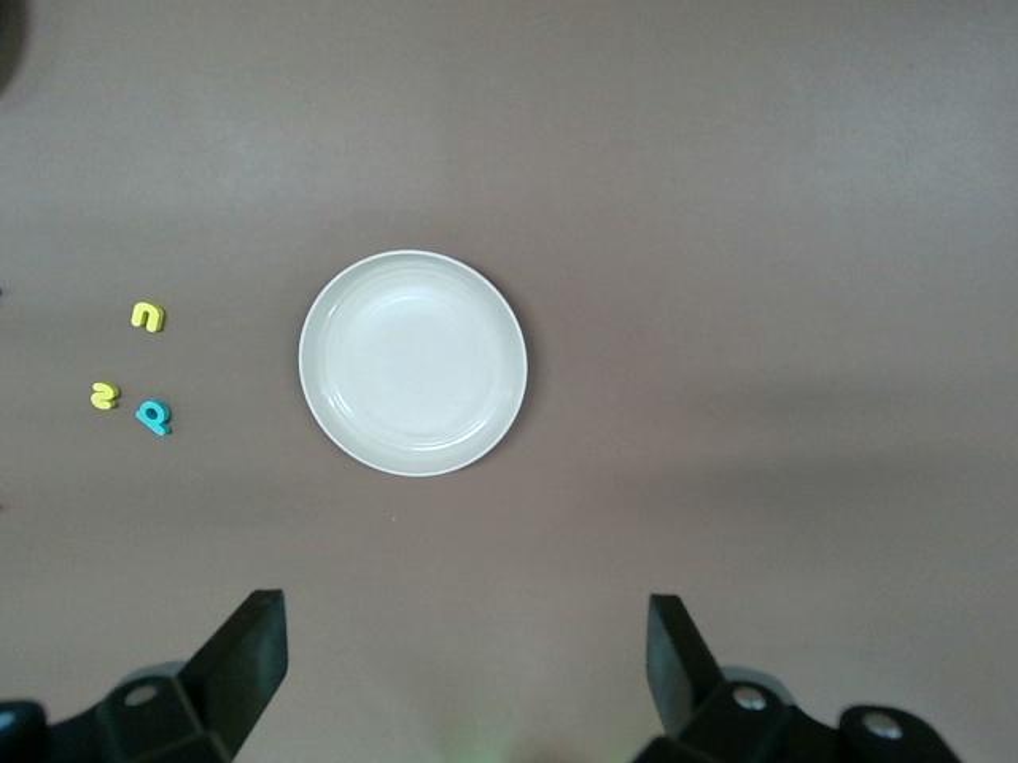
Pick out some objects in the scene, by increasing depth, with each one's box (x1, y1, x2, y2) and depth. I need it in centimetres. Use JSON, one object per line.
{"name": "white plate", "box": [299, 251, 526, 477], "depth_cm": 55.0}
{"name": "yellow letter", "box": [130, 302, 165, 332], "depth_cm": 55.2}
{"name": "yellow letter", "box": [91, 382, 121, 410], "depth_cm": 56.6}
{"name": "blue letter", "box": [135, 399, 172, 436], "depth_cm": 57.7}

